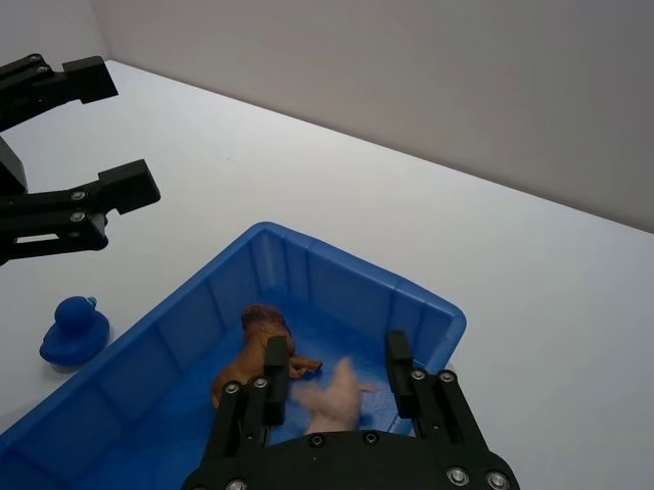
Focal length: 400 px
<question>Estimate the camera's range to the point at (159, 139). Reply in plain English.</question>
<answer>In this image, the depth of the point at (159, 139) is roughly 0.559 m.</answer>
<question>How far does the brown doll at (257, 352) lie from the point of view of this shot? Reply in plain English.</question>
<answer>The brown doll at (257, 352) has a depth from the camera of 0.283 m.</answer>
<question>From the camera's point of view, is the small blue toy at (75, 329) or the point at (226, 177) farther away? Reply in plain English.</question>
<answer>From the camera's viewpoint, the farther of the point at (226, 177) and the small blue toy at (75, 329) is the point at (226, 177).</answer>
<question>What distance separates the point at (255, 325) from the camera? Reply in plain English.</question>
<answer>In this image, the depth of the point at (255, 325) is roughly 0.295 m.</answer>
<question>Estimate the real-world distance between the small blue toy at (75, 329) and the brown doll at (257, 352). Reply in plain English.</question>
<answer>Straight-line distance, the small blue toy at (75, 329) to the brown doll at (257, 352): 0.146 m.</answer>
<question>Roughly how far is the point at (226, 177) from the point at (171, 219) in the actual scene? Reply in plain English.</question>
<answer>The distance of the point at (226, 177) from the point at (171, 219) is about 0.090 m.</answer>
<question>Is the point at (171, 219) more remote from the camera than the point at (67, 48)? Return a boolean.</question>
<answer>False</answer>
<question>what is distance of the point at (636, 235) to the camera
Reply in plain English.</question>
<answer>The camera depth at the point at (636, 235) is 0.405 m.</answer>
